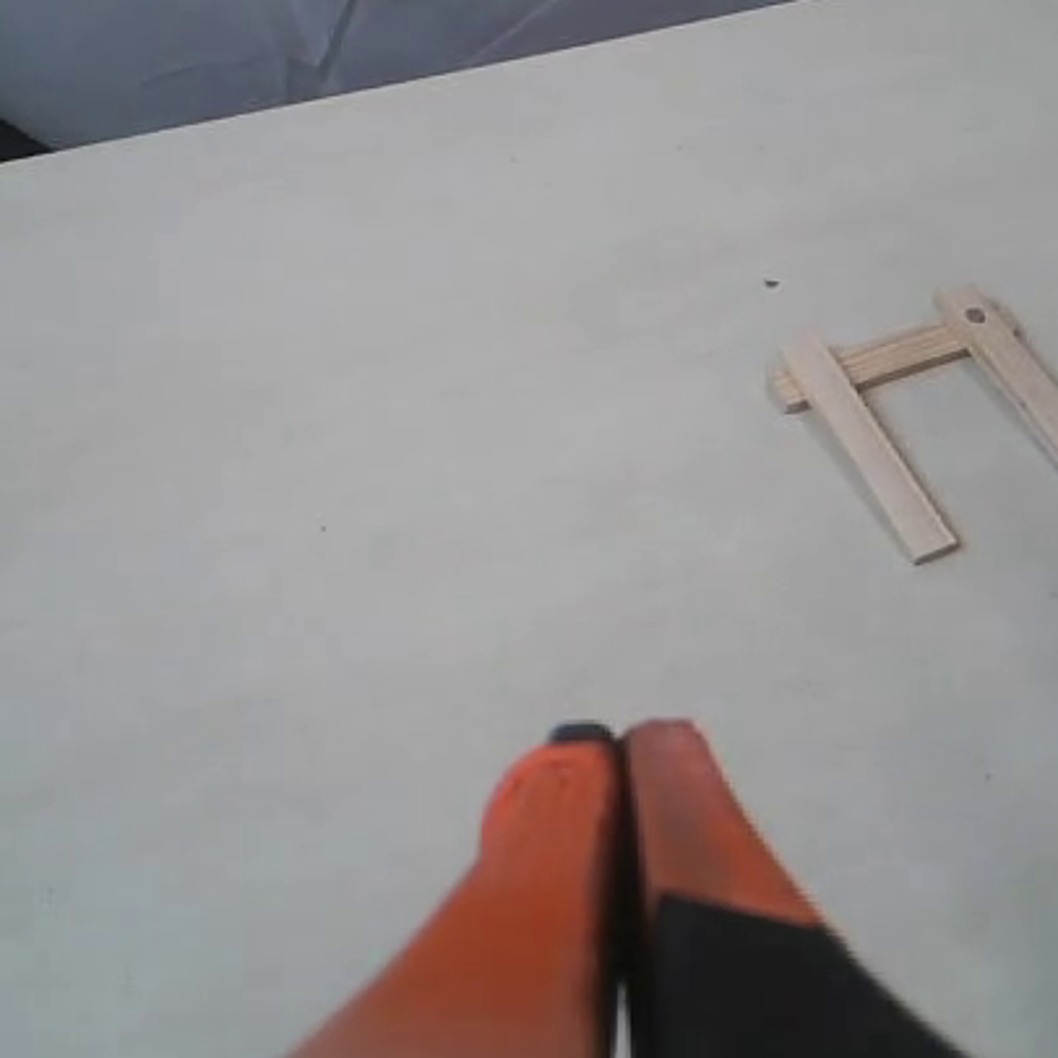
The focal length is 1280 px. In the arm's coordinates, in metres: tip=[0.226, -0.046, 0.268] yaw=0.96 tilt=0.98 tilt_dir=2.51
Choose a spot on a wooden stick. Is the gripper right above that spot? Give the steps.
Wooden stick: at (921, 530)
Where the gripper would land: below the image
Error right in the image ≈ 0.123 m
Error up in the image ≈ 0.220 m
Image right, in the arm's axes = (cos(yaw), sin(yaw)) = (cos(0.96), sin(0.96)) = (0.574, 0.819)
Image up, in the arm's axes = (-sin(yaw), cos(yaw)) = (-0.819, 0.574)
Move = error right * image right + error up * image up = 0.123 * (0.574, 0.819) + 0.220 * (-0.819, 0.574) = (-0.110, 0.227) m
New position = tip + move = (0.226, -0.046) + (-0.110, 0.227) = (0.116, 0.181) m
Distance to move = sqrt((-0.110)^2 + 0.227^2) = 0.252 m
Lined up (within 0.02 m)? 0.252 >= 0.02, so no
